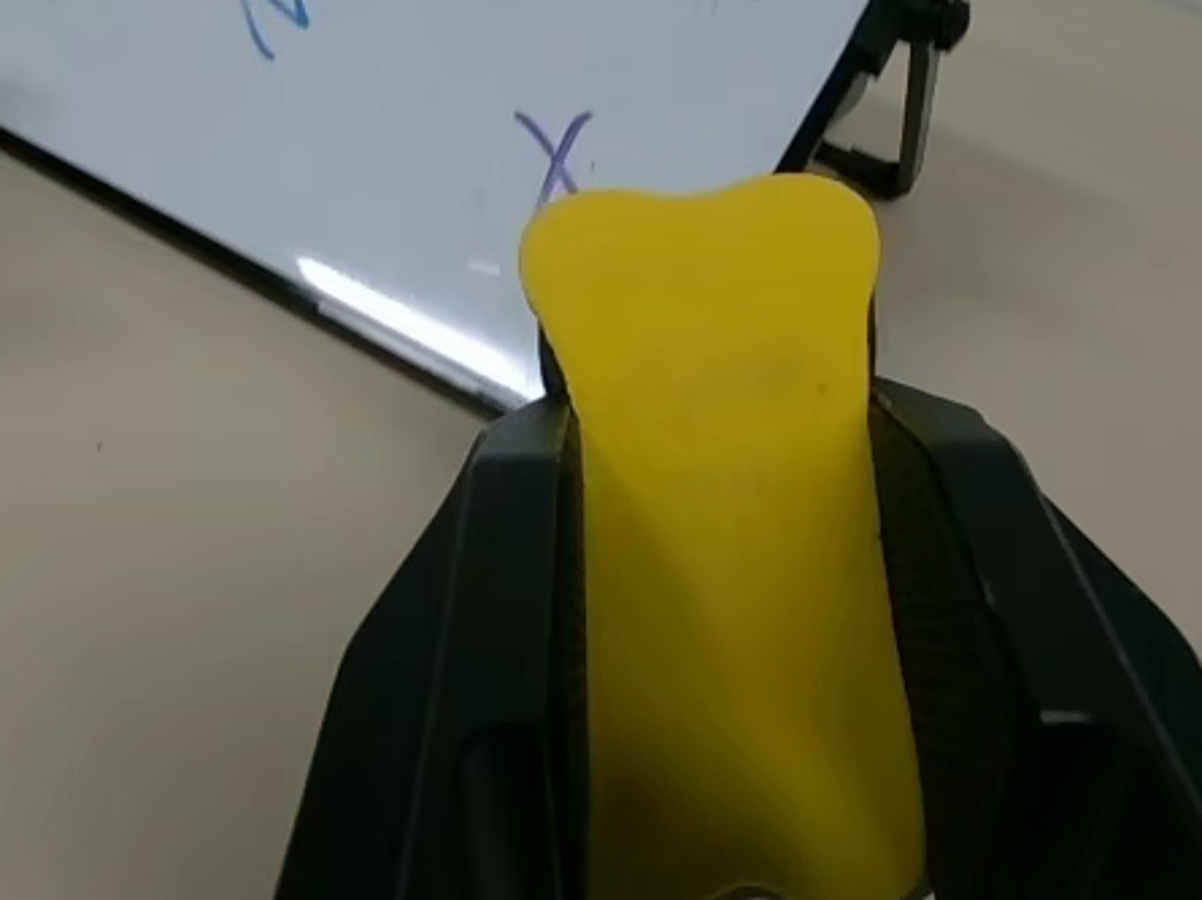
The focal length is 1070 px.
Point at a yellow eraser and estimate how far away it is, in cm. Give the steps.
Position in the image: (727, 577)
Opposite edges: (696, 195), (750, 895)
Apparent span = sqrt((750 - 696)^2 + (895 - 195)^2) = 702 px
True span: about 6.1 cm
Depth = focal length * true span / apparent span = 1070 * 6.1 / 702 = 9.3 cm
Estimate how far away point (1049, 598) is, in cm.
6.6
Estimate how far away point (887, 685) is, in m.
0.08
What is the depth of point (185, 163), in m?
0.25
